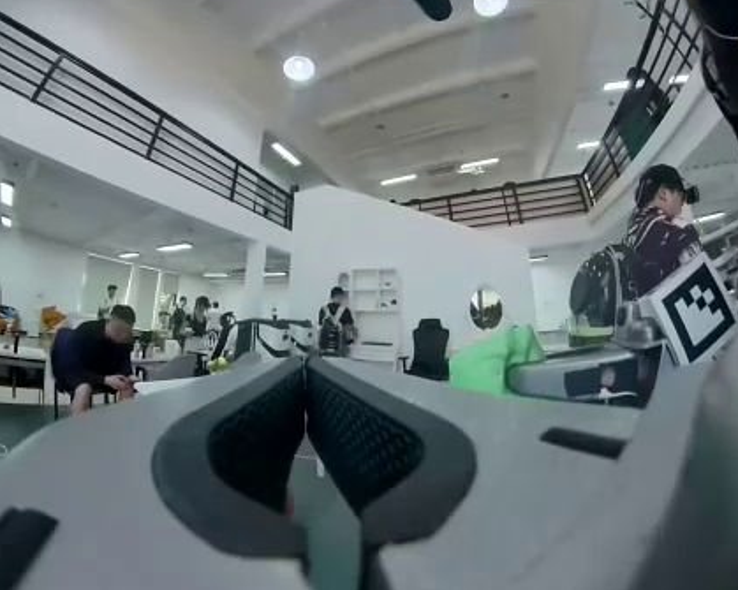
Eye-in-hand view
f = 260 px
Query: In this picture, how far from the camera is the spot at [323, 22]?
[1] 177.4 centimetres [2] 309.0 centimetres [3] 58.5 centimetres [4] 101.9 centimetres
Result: [2]
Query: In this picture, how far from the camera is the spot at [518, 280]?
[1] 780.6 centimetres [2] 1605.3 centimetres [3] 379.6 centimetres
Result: [3]
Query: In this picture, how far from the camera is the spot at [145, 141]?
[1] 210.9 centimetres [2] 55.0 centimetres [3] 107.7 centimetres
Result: [1]
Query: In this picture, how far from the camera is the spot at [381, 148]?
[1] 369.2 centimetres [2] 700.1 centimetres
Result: [2]
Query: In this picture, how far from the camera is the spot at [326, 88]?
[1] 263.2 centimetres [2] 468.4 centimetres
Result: [2]
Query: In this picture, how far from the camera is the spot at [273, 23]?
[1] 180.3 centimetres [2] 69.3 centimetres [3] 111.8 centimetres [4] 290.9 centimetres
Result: [4]
